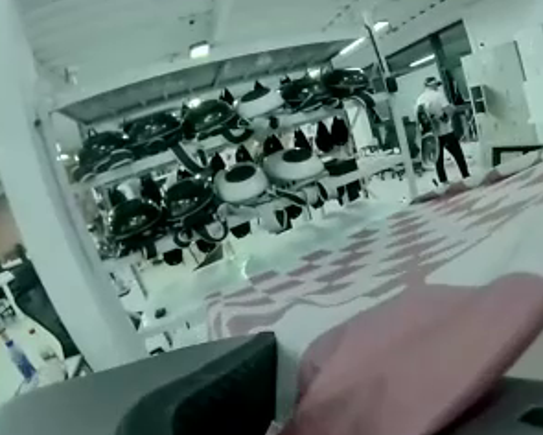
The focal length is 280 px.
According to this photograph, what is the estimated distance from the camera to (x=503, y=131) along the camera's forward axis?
3.159 m

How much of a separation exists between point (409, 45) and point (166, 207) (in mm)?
5926

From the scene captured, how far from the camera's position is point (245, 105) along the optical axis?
1408 millimetres

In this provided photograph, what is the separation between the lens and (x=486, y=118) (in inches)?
130.36

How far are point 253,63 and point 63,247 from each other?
1.449m

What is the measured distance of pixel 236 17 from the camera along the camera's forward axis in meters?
2.713

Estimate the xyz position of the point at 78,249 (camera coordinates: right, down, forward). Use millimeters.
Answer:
(-917, 166, 1179)

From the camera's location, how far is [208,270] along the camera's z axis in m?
1.917

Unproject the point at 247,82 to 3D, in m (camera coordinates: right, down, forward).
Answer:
(-0.182, -1.014, 1.943)

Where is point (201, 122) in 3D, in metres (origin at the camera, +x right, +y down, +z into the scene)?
(-0.354, -0.475, 1.331)

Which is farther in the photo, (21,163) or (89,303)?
(89,303)

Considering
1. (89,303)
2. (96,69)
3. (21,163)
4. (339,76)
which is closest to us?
(21,163)

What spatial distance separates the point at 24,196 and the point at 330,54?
2.043 metres

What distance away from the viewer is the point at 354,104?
1507mm

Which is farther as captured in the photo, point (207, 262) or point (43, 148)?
point (207, 262)

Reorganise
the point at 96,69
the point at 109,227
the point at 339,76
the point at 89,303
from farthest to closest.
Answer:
1. the point at 96,69
2. the point at 339,76
3. the point at 109,227
4. the point at 89,303

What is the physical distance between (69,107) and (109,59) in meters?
2.064

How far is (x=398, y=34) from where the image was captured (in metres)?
4.582

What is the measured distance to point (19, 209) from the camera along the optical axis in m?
1.013

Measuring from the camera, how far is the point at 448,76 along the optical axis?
428.1 centimetres

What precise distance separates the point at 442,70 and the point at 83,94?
5.616 metres

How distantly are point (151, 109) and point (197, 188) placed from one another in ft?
2.558

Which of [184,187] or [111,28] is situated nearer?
[184,187]
